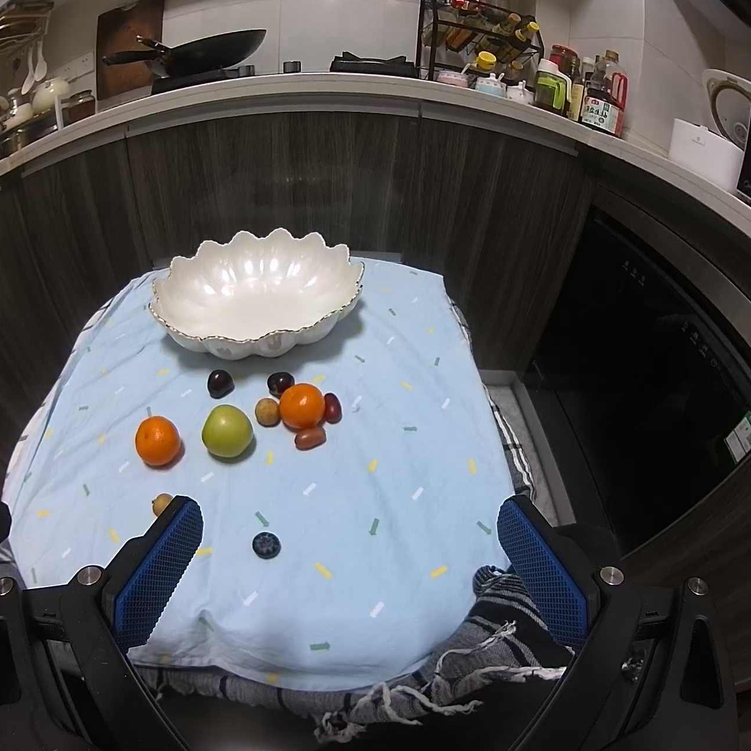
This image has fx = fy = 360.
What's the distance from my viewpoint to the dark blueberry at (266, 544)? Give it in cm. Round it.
26 cm.
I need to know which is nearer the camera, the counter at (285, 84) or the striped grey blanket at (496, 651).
The striped grey blanket.
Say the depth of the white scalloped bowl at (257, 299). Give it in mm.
509 mm.
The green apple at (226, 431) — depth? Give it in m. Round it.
0.31 m.
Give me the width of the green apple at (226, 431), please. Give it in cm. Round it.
5 cm.
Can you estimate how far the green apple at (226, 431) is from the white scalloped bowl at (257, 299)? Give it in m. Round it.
0.27 m.
